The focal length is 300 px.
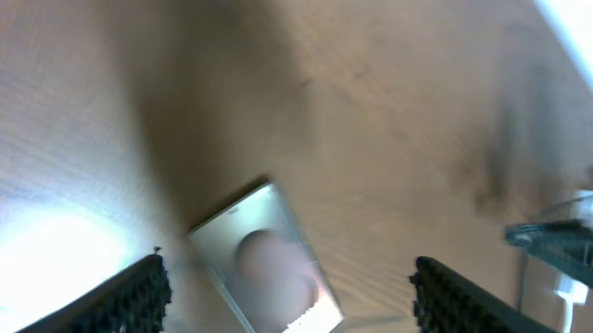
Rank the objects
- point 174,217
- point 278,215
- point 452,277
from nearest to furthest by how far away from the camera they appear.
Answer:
point 452,277 < point 174,217 < point 278,215

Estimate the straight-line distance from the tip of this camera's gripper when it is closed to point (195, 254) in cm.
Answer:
16.6

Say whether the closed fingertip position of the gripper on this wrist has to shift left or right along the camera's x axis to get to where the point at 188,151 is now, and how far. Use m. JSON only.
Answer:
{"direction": "left", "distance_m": 0.084}

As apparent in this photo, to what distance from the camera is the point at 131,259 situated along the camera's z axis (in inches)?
8.41

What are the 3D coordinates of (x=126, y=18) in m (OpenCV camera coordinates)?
(-0.120, -0.104, 0.208)

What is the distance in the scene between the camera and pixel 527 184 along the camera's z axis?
0.49m

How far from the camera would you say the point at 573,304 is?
590 millimetres

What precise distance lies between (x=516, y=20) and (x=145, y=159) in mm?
550

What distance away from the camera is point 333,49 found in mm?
293

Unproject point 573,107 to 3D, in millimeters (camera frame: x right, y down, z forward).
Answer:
(520, -112, 565)

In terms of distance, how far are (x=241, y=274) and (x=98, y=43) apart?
202 mm

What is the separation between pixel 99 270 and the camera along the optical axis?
0.20m

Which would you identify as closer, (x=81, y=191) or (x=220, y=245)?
(x=81, y=191)

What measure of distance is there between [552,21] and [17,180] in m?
0.74

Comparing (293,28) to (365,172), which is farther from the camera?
(365,172)

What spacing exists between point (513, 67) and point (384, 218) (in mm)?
338

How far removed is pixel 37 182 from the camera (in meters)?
0.19

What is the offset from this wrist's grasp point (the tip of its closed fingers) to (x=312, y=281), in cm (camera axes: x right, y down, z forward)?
(1.4, 7.7, 19.4)

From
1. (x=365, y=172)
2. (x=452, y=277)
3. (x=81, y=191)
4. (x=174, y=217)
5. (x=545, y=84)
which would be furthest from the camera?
(x=545, y=84)

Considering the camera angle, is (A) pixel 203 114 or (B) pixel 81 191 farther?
(A) pixel 203 114

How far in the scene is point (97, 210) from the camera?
0.667 feet

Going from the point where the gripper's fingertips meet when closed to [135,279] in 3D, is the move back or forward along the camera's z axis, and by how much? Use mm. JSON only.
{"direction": "back", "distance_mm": 19}

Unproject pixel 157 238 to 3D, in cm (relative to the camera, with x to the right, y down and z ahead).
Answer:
(-10.4, 5.3, 22.2)

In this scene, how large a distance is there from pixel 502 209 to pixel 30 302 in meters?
0.55

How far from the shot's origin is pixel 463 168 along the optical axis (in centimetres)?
40.1

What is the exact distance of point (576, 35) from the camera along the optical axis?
531 mm

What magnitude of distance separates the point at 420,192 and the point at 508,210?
207 mm
